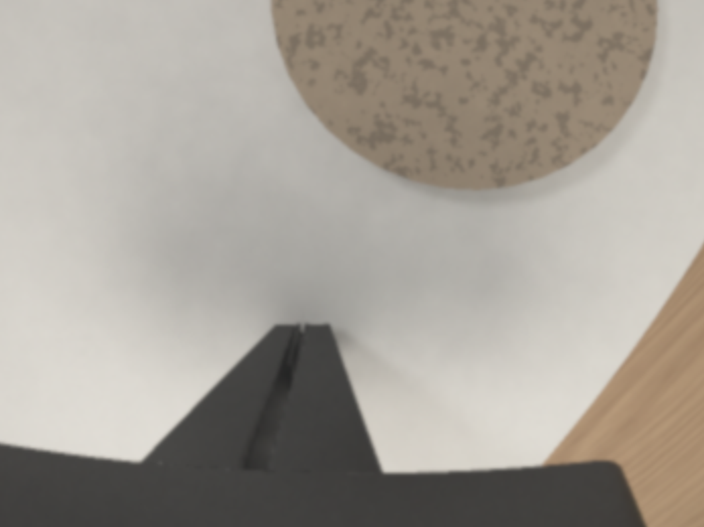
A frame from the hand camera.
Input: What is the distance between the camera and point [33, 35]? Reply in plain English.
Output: The distance from the camera to point [33, 35] is 4.6 inches.
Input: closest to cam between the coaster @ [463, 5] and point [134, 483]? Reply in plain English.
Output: Between the coaster @ [463, 5] and point [134, 483], the one closer to the camera is point [134, 483].
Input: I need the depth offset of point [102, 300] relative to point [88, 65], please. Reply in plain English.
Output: Point [102, 300] is farther from the camera than point [88, 65] by 1.1 inches.
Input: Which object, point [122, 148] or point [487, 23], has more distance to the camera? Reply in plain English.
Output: Of the pair point [122, 148] and point [487, 23], the one farther out is point [122, 148].
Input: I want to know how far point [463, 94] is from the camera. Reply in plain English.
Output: The camera sees point [463, 94] at a depth of 4.4 inches.
